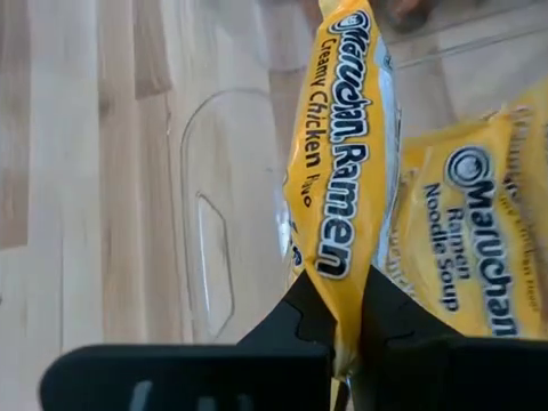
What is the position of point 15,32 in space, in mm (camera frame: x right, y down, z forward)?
(-294, -197, 431)

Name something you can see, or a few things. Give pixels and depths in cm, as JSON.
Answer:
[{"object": "yellow packet", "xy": [339, 171], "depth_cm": 9.0}]

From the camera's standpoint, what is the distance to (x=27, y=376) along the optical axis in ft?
1.116

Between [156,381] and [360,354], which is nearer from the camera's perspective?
[156,381]

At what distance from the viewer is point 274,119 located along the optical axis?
303 millimetres

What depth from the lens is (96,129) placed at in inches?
14.40

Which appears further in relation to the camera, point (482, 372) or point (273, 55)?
point (273, 55)

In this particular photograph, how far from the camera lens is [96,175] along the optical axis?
0.355 meters

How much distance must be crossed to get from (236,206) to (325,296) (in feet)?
0.751

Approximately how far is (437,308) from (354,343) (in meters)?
0.131

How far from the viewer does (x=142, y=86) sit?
35.7cm

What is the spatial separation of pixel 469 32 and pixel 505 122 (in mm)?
130

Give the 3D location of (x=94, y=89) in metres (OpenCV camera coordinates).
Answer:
(-0.180, -0.116, 0.376)

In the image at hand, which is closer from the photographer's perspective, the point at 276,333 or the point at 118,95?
the point at 276,333

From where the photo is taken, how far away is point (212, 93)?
1.076ft

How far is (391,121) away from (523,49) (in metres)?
0.220

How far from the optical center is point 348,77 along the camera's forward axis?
106 mm

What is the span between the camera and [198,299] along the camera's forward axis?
0.298 m
